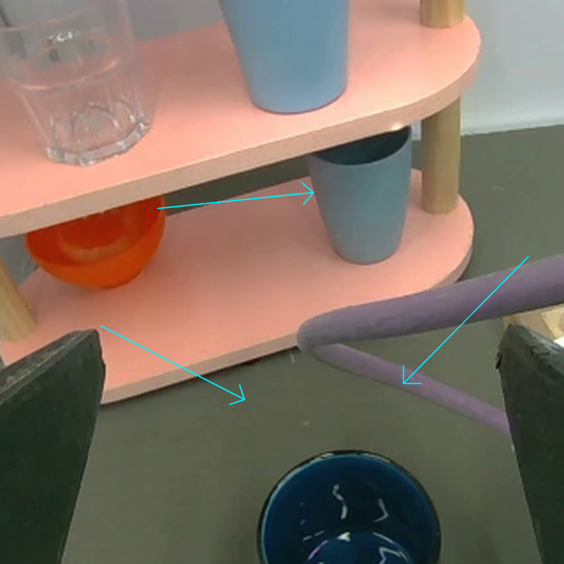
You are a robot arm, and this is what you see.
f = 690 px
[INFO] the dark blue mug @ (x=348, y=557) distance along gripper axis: 1.6 in
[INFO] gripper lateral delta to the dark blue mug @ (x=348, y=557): right 1.2 in
